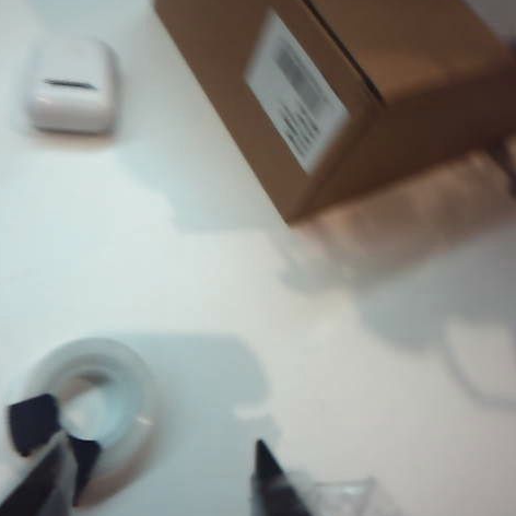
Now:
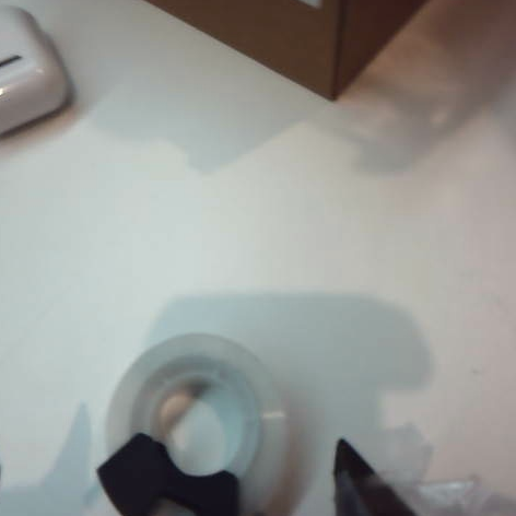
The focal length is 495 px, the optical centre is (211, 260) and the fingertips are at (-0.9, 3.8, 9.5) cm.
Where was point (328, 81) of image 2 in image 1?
[291, 214]
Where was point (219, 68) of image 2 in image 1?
[226, 165]
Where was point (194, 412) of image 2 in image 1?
[90, 394]
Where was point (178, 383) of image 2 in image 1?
[89, 370]
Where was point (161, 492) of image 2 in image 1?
[44, 439]
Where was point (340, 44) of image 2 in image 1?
[309, 197]
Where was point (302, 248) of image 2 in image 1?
[219, 314]
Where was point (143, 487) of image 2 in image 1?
[34, 431]
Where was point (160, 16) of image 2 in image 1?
[207, 109]
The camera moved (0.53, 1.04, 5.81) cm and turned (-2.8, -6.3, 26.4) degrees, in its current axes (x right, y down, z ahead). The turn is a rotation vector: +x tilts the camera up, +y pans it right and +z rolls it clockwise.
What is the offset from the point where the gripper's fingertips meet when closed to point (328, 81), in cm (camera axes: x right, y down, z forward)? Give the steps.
Same point in image 1: (291, 214)
Lens distortion: small
Corrected for the turn = (291, 214) rotated by (2.8, 6.3, -26.4) degrees = (311, 145)
Disparity in y = 145 - 81 = 64 px
Pixels from centre = 145 - 260 = -115 px
Depth = (focal length * move down - pixels from centre * move ahead) / disparity = (495 * 1.04 - (-115) * 5.81) / 64 = (514.8 - (-668.15)) / 64 = 1182.95 / 64 = 18.5 cm
Right of the camera = (x - centre x) * depth / focal length = (328 - 211) * 18.5 / 495 = 4.4 cm
Down from the camera = (y - centre y) * depth / focal length = (81 - 260) * 18.5 / 495 = -6.7 cm
From the fingertips = (right, down, depth) - fingertips = (4.4, -6.7, 18.5) - (-0.9, 3.8, 9.5) = (5.3, -10.5, 9.0) cm
Between the fingers? no
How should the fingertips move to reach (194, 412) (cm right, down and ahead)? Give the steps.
Same point in image 1: (90, 394)
Lens distortion: small
Corrected for the turn = (90, 394) rotated by (2.8, 6.3, -26.4) degrees = (210, 394)
Disparity in y = 394 - 412 = -18 px
Pixels from centre = 394 - 260 = 134 px
Depth = (focal length * move down - pixels from centre * move ahead) / disparity = (495 * 1.04 - 134 * 5.81) / (-18) = (514.8 - 778.54) / (-18) = -263.74 / (-18) = 14.7 cm
Right of the camera = (x - centre x) * depth / focal length = (194 - 211) * 14.7 / 495 = -0.5 cm
Down from the camera = (y - centre y) * depth / focal length = (412 - 260) * 14.7 / 495 = 4.5 cm
From the fingertips = (right, down, depth) - fingertips = (-0.5, 4.5, 14.7) - (-0.9, 3.8, 9.5) = (0.4, 0.7, 5.2) cm
Between the fingers? no
